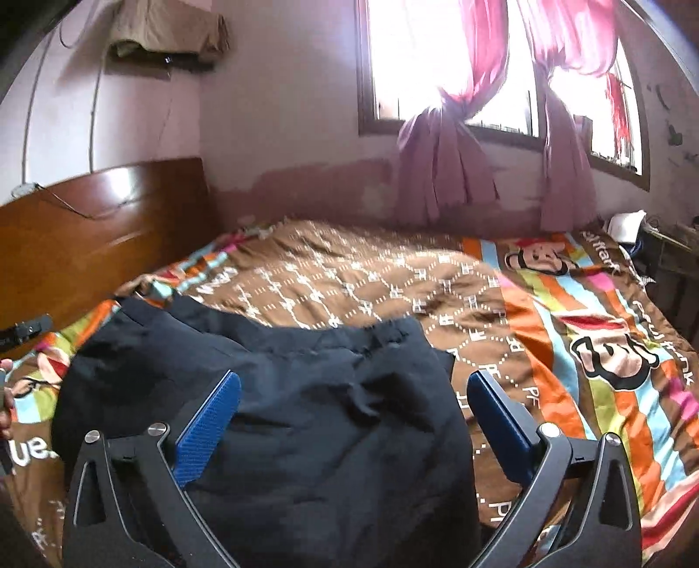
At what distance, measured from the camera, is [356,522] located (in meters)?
0.146

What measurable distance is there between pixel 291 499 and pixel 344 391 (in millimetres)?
113

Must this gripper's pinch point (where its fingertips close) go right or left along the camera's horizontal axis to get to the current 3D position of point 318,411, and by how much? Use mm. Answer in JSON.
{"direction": "left", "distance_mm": 29}

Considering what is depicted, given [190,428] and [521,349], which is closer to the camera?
[190,428]

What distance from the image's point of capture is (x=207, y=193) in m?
1.269

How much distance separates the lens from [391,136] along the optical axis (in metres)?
1.057

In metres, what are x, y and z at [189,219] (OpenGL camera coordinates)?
(-0.822, 0.383, -1.152)

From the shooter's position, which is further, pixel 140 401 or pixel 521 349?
pixel 521 349

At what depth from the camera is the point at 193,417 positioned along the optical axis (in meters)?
0.074

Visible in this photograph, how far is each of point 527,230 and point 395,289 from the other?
0.929m

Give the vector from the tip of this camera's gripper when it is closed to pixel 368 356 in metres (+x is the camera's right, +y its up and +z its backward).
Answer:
(0.018, -0.031, -0.156)

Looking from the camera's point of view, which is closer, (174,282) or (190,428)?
(190,428)

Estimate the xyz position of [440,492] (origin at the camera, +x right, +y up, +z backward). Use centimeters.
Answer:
(6.7, -14.9, -15.4)

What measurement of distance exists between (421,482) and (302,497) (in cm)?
9.1

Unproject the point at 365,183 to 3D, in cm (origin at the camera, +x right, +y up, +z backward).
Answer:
(6.3, 51.4, -117.7)

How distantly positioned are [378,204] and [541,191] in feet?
2.658

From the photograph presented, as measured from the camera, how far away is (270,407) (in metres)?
0.201

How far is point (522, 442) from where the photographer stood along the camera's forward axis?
0.062 m

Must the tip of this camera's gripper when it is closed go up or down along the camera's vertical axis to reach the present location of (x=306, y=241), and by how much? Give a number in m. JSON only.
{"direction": "up", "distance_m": 0.219}

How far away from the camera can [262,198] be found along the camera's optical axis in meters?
1.306

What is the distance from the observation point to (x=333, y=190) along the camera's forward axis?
122.2cm

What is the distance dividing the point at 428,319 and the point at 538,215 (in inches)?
39.63

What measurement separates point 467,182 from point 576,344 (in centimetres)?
84.1

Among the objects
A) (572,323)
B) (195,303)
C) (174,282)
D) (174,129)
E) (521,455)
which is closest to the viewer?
(521,455)

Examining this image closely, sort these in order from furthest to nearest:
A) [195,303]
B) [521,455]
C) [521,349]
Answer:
[521,349] → [195,303] → [521,455]

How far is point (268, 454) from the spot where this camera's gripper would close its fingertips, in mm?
115

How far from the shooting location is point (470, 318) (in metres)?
0.452
